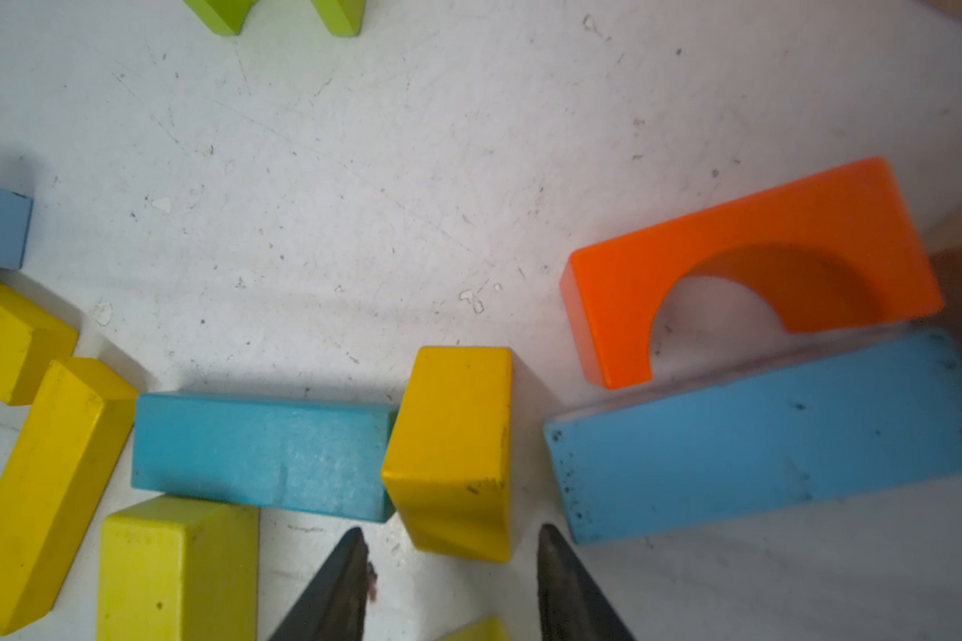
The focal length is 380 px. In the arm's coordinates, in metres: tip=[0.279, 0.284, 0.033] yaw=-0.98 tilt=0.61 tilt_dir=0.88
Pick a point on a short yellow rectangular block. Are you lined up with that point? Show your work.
Short yellow rectangular block: at (70, 443)
Going straight down, the gripper lands at: (454, 540)
Error right in the picture ≈ -0.135 m
Error up in the picture ≈ 0.018 m
Picture right, in the arm's axes = (cos(yaw), sin(yaw)) = (cos(-0.98), sin(-0.98)) = (0.557, -0.830)
Picture up, in the arm's axes = (-sin(yaw), cos(yaw)) = (0.830, 0.557)
Move = error right · picture right + error up · picture up = -0.135 · (0.557, -0.830) + 0.018 · (0.830, 0.557) = (-0.060, 0.122) m
Goal = tip + move = (0.279, 0.284) + (-0.060, 0.122) = (0.219, 0.406) m
Distance to move = √((-0.060)² + 0.122²) = 0.136 m
Lined up (within 0.02 m)? 0.136 ≥ 0.02, so no
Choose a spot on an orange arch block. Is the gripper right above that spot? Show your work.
Orange arch block: at (819, 243)
Going straight down, the gripper lands at: (454, 540)
Error right in the picture ≈ 0.075 m
Error up in the picture ≈ 0.064 m
Picture right, in the arm's axes = (cos(yaw), sin(yaw)) = (cos(-0.98), sin(-0.98)) = (0.557, -0.830)
Picture up, in the arm's axes = (-sin(yaw), cos(yaw)) = (0.830, 0.557)
Move = error right · picture right + error up · picture up = 0.075 · (0.557, -0.830) + 0.064 · (0.830, 0.557) = (0.095, -0.027) m
Goal = tip + move = (0.279, 0.284) + (0.095, -0.027) = (0.374, 0.257) m
Distance to move = √(0.095² + (-0.027)²) = 0.099 m
Lined up (within 0.02 m)? 0.099 ≥ 0.02, so no
